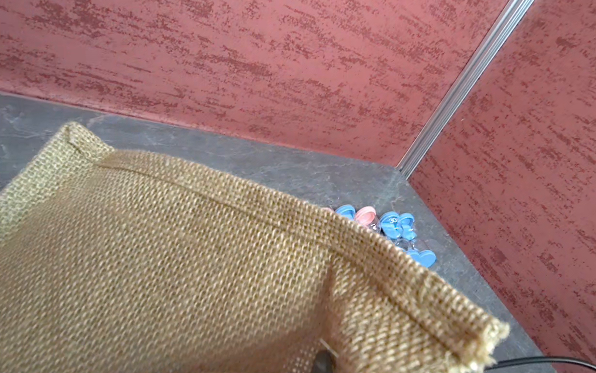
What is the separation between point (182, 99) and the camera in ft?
1.94

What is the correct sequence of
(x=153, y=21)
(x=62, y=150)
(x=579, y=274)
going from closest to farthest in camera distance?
1. (x=62, y=150)
2. (x=153, y=21)
3. (x=579, y=274)

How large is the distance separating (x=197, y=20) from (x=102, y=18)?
119 millimetres

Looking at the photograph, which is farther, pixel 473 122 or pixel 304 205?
pixel 473 122

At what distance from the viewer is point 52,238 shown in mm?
165

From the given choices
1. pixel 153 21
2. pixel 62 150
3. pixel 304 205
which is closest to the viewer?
pixel 304 205

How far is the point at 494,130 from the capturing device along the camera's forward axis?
72.5 cm

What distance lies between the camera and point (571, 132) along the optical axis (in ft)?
1.93

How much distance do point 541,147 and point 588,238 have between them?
19.4 centimetres

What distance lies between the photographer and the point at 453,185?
0.81 meters

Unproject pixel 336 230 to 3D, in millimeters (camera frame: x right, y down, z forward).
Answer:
(16, 15, 124)

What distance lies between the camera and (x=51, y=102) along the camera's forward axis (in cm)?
52.1

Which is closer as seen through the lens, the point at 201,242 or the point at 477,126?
the point at 201,242

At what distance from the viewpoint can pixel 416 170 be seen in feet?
2.99

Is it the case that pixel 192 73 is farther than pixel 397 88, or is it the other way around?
pixel 397 88

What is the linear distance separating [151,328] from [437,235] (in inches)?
27.06

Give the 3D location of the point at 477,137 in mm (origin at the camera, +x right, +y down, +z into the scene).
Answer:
(454, -115, 760)

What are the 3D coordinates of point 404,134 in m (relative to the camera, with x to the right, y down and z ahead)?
(0.295, -0.133, 0.851)

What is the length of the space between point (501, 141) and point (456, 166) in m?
0.13

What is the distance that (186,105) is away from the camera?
59.8cm

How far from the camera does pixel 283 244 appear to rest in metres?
0.14

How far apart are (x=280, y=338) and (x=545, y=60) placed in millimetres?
818

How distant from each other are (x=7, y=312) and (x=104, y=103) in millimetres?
472
